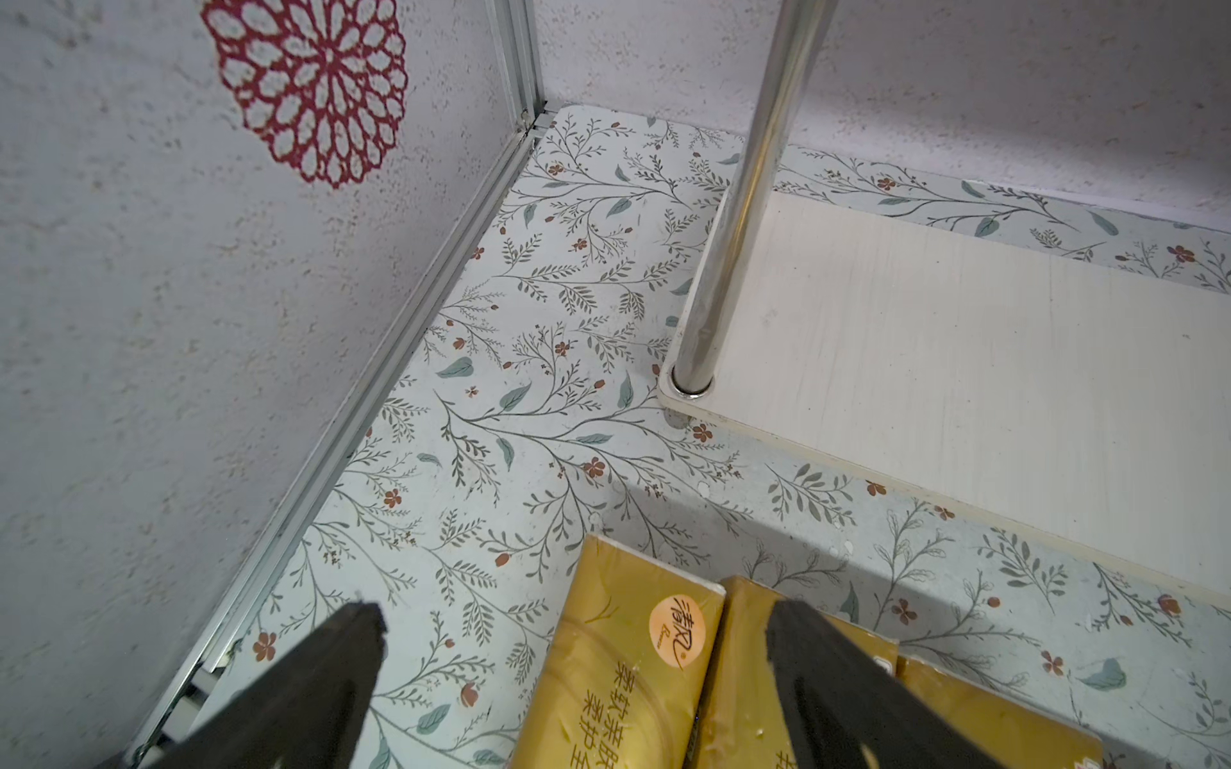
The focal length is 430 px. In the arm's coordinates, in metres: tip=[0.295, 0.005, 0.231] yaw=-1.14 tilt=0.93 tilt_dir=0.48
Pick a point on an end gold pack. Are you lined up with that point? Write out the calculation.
End gold pack: at (619, 664)
Going straight down, the gripper lands at: (605, 616)
Error right in the image ≈ 0.007 m
Error up in the image ≈ -0.021 m
Image right, in the arm's axes = (cos(yaw), sin(yaw)) = (cos(-1.14), sin(-1.14)) = (0.418, -0.909)
Image up, in the arm's axes = (-sin(yaw), cos(yaw)) = (0.909, 0.418)
Move = error right × image right + error up × image up = 0.007 × (0.418, -0.909) + (-0.021) × (0.909, 0.418) = (-0.016, -0.015) m
Goal = tip + move = (0.295, 0.005) + (-0.016, -0.015) = (0.279, -0.010) m
Distance to move = √((-0.016)² + (-0.015)²) = 0.022 m
Lined up (within 0.02 m)? 0.022 ≥ 0.02, so no
